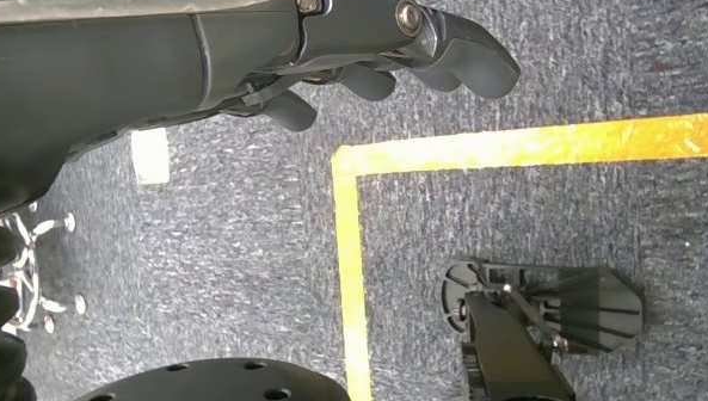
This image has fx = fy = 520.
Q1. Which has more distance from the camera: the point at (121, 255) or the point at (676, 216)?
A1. point at (121, 255)

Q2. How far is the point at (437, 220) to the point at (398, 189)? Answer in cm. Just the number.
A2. 7.3

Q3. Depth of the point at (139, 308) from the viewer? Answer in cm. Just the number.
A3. 109.9

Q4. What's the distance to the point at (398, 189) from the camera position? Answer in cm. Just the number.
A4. 73.5

